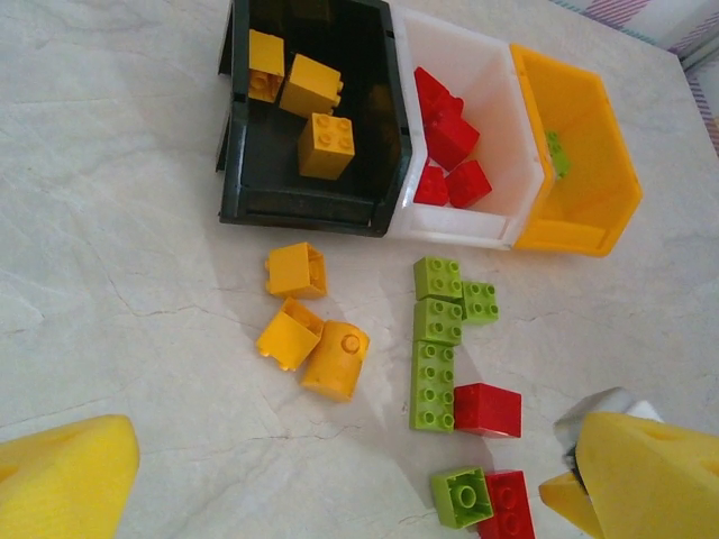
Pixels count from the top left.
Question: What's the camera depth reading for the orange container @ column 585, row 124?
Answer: ~443 mm

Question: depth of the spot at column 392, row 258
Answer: ~360 mm

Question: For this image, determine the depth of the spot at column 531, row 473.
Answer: ~343 mm

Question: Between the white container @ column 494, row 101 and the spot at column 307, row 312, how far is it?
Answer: ~255 mm

